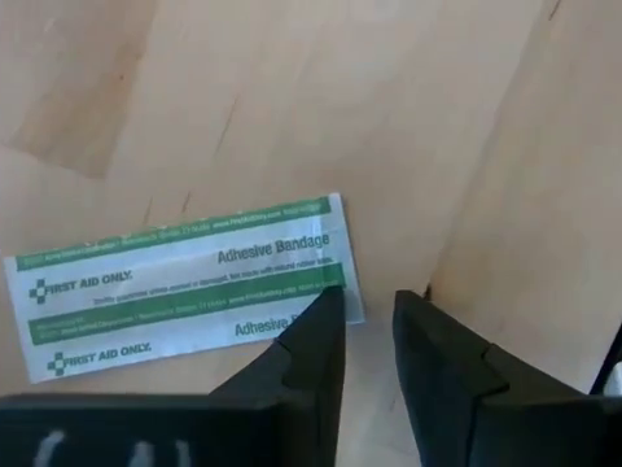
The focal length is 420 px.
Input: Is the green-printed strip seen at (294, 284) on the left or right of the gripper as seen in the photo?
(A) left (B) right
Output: (A)
